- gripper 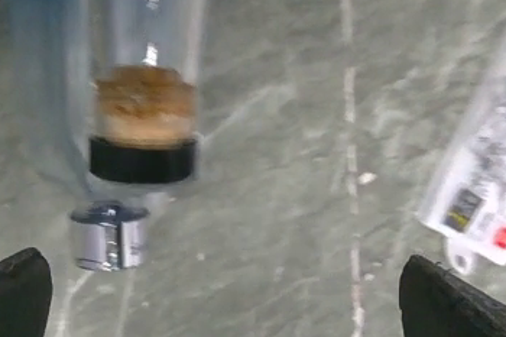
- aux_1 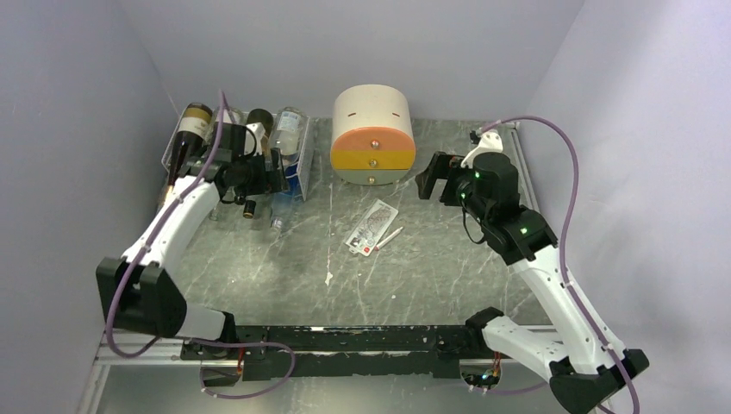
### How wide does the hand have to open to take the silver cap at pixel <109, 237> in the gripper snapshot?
Best guess: 3.1 cm.

